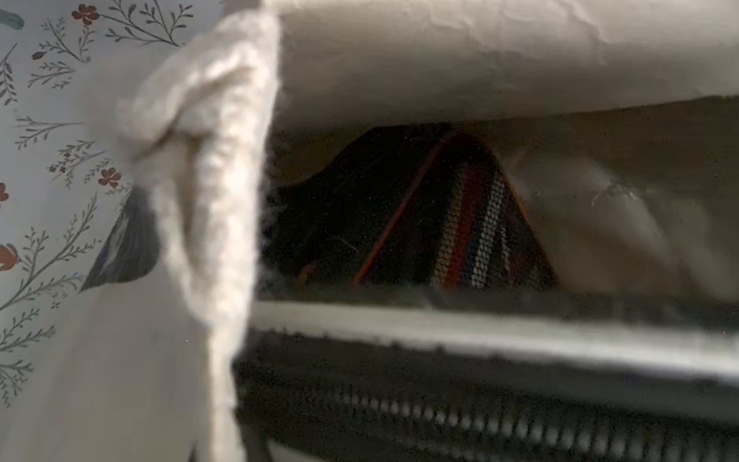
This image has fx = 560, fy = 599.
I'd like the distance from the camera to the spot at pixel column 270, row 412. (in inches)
3
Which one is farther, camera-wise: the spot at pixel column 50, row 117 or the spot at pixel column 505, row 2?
spot at pixel column 50, row 117
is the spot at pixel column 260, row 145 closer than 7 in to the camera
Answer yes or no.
Yes
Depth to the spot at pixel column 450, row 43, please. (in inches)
7
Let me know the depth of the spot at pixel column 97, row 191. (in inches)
14
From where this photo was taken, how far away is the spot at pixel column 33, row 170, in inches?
13
